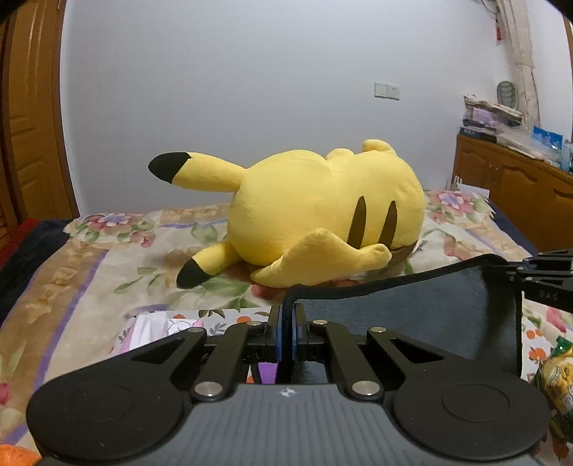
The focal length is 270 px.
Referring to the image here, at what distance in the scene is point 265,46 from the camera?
44.22 inches

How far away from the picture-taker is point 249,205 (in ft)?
1.392

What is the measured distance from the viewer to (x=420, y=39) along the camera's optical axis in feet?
3.743

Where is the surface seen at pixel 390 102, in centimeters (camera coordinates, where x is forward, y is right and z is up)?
(135.4, 61.8, 87.9)

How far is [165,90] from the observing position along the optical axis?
115.2 cm

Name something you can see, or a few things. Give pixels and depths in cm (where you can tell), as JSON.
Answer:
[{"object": "snack bag", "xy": [558, 372]}, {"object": "wooden cabinet", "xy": [519, 200]}, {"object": "floral bed", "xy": [107, 258], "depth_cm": 50.8}, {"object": "big yellow plush toy", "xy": [322, 215], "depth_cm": 43.3}, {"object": "pink tissue pack", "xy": [161, 329], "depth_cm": 25.3}, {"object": "towel", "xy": [422, 322]}]

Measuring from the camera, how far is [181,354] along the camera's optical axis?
75mm

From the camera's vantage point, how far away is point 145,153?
1301 millimetres

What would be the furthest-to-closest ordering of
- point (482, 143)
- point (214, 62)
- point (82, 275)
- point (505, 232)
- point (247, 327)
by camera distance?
point (482, 143)
point (214, 62)
point (505, 232)
point (82, 275)
point (247, 327)

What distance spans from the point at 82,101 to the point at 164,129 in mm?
622

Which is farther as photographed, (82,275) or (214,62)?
(214,62)

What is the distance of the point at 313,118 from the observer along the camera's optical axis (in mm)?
1362

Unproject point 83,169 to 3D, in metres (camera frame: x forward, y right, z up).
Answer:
(1.254, -1.284, 0.493)

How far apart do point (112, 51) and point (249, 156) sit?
1.098 metres

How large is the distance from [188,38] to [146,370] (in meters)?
1.586

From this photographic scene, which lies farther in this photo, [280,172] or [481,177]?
[481,177]

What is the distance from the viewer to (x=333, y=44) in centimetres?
115.4

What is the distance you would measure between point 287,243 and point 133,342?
276 mm
